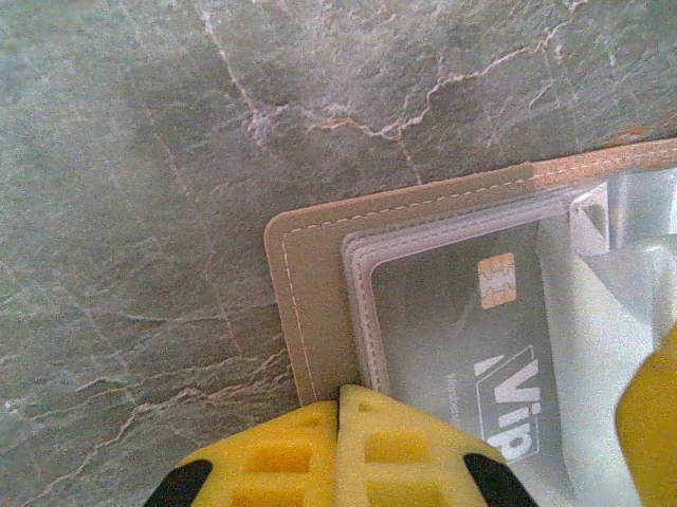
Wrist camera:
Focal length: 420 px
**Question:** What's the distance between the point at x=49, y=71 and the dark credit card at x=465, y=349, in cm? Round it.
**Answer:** 9

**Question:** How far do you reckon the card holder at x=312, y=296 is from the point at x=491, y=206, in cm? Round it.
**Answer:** 4

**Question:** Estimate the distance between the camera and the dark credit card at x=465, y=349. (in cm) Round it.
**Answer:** 9

